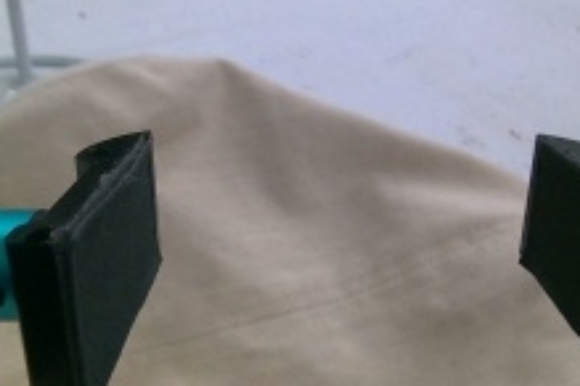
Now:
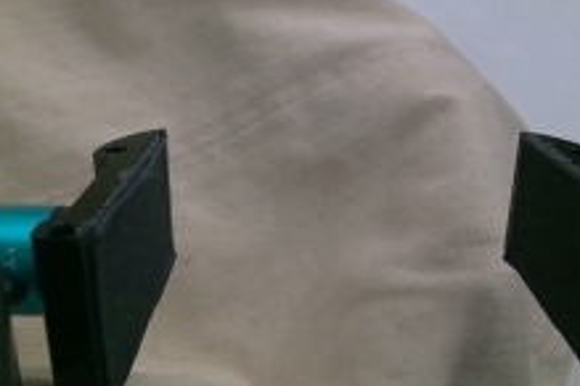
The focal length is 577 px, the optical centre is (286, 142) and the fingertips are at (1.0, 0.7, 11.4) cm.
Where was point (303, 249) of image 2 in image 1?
out of view
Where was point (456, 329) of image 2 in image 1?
out of view
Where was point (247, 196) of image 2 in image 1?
[390, 339]
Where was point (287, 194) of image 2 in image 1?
[424, 340]
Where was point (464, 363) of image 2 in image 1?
out of view
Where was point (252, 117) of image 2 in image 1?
[397, 272]
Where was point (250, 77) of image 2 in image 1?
[396, 239]
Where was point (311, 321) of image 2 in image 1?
out of view
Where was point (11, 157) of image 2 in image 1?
[212, 287]
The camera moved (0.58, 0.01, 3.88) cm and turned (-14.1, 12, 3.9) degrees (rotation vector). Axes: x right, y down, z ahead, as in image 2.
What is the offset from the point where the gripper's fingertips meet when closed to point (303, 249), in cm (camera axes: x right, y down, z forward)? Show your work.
Match in image 1: out of view, so can't triangulate
Depth by eye ~ 14.8 cm
Right of the camera = (x - centre x) * depth / focal length = (303 - 286) * 14.8 / 577 = 0.4 cm
Down from the camera = (y - centre y) * depth / focal length = (249 - 142) * 14.8 / 577 = 2.7 cm
From the fingertips = (right, down, depth) - fingertips = (0.4, 2.7, 14.8) - (1.0, 0.7, 11.4) = (-0.6, 2.0, 3.4) cm
Would closing now pinch that exact spot? no
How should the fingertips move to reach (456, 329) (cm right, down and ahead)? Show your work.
Match in image 1: out of view, so can't triangulate
Depth by eye ~ 12.8 cm
Right of the camera = (x - centre x) * depth / focal length = (456 - 286) * 12.8 / 577 = 3.8 cm
Down from the camera = (y - centre y) * depth / focal length = (329 - 142) * 12.8 / 577 = 4.1 cm
From the fingertips = (right, down, depth) - fingertips = (3.8, 4.1, 12.8) - (1.0, 0.7, 11.4) = (2.8, 3.4, 1.4) cm
Would closing now pinch that exact spot? no
